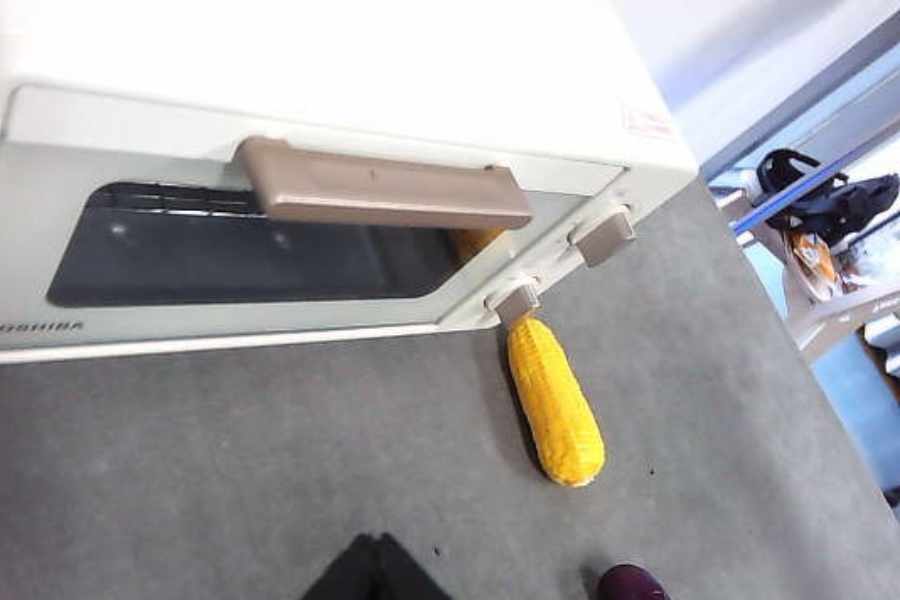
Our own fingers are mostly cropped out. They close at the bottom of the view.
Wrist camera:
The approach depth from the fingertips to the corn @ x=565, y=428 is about 377 millimeters.
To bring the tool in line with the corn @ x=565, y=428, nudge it right.
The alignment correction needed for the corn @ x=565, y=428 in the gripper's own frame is 130 millimeters right and 126 millimeters down.
